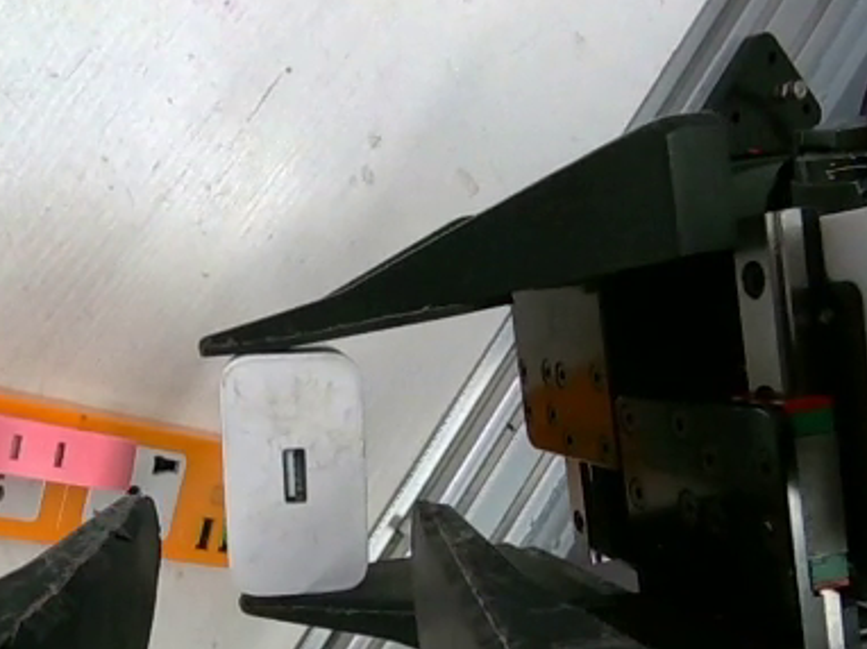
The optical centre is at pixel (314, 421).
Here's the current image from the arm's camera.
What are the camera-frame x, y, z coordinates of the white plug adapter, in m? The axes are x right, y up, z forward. (-0.005, -0.004, 0.198)
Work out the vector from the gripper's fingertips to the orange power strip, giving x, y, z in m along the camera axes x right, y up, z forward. (-0.046, 0.002, 0.190)
